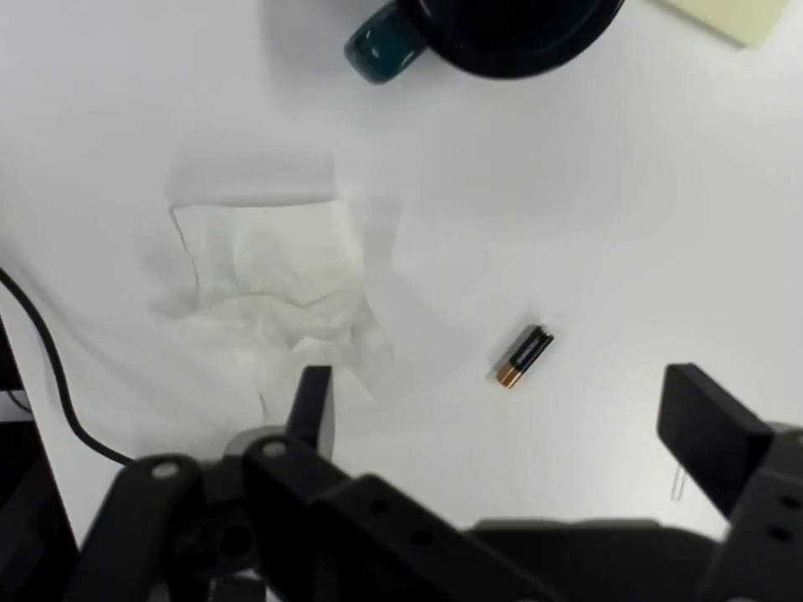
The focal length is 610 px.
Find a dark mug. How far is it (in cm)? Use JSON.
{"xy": [506, 38], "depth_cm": 26.1}
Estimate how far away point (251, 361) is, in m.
0.438
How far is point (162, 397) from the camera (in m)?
0.451
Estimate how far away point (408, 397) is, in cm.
46.0
